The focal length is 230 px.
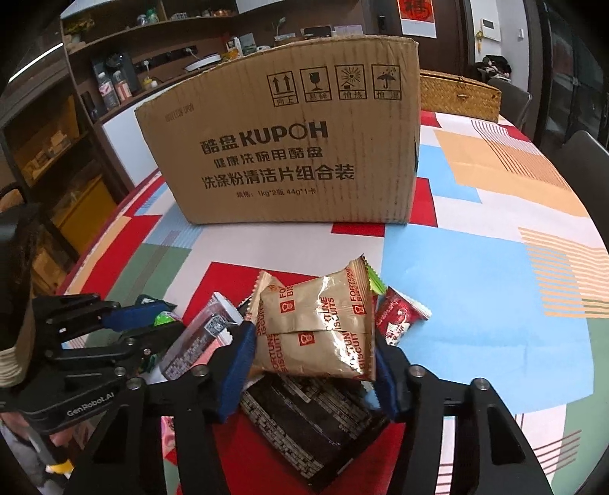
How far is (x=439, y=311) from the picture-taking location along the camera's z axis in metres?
0.14

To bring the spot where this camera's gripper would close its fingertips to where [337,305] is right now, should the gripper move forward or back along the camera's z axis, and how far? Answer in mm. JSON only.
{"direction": "back", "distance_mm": 27}

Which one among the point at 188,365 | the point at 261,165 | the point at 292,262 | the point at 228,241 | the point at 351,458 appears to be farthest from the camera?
the point at 228,241

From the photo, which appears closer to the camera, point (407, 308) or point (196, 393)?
point (196, 393)

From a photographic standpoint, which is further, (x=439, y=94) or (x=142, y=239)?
(x=439, y=94)

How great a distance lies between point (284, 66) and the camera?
4.13 inches

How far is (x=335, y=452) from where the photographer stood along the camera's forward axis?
89 millimetres

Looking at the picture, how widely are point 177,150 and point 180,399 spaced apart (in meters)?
0.19

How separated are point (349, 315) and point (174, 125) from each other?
0.19 meters

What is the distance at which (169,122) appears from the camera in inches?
5.62

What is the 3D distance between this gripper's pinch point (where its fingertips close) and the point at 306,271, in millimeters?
62

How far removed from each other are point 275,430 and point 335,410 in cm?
3.4

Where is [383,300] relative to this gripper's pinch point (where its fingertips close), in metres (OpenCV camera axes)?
(0.047, -0.012, 0.015)

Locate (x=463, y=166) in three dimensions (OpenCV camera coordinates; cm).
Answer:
(20.6, -12.8, 24.3)

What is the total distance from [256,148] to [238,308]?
0.12 m

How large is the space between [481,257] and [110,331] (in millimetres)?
366

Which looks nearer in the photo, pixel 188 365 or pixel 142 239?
pixel 188 365

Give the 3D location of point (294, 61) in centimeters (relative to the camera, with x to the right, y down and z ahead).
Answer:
(-0.8, -11.9, 10.2)

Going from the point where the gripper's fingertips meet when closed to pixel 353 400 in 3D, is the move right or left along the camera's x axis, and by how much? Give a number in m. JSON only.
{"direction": "right", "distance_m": 0.023}

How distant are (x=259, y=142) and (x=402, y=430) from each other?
0.686 ft

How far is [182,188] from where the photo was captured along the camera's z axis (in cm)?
20.1

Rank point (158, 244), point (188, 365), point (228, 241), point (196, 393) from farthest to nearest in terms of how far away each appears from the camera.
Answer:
1. point (158, 244)
2. point (228, 241)
3. point (188, 365)
4. point (196, 393)

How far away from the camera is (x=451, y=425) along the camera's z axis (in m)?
0.09

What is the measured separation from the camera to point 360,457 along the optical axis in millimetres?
94

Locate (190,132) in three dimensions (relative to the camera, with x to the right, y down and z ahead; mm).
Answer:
(-95, -104, 151)

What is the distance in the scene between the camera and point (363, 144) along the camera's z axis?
140mm

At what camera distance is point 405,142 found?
13.1cm
